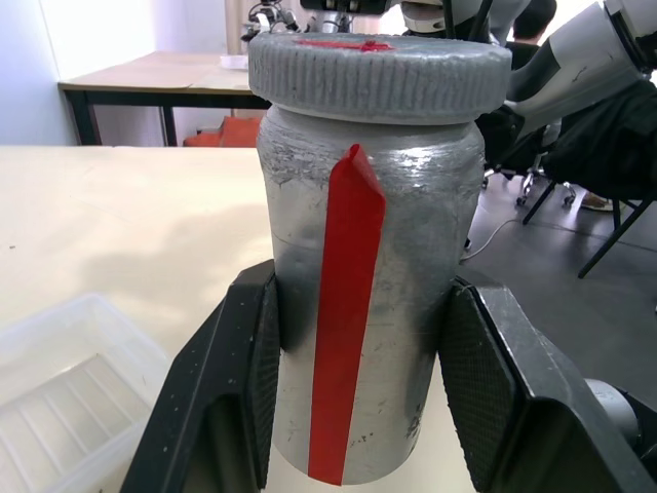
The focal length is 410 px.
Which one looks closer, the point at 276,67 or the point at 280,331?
the point at 276,67

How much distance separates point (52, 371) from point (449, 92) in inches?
13.16

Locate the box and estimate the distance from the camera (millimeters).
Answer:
[62, 381], 283 millimeters

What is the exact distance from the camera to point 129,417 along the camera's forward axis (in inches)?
10.34

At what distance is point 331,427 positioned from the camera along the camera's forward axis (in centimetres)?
9.1

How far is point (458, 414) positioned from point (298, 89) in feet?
0.224

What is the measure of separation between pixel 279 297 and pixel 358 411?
31mm

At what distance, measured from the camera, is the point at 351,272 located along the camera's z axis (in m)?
0.072

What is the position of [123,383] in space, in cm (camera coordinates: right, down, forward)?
(-14.5, 9.7, 28.4)

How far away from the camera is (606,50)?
30.0 centimetres

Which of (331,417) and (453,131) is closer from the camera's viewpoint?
(453,131)

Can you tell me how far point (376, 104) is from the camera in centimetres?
6.1

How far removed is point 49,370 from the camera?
0.947ft

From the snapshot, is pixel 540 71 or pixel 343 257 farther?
pixel 540 71

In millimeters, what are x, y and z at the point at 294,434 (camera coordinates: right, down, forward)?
(-8, 46, 98)

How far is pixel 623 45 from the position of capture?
0.295 meters

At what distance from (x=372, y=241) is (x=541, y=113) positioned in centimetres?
34.4

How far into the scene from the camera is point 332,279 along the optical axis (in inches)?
2.89
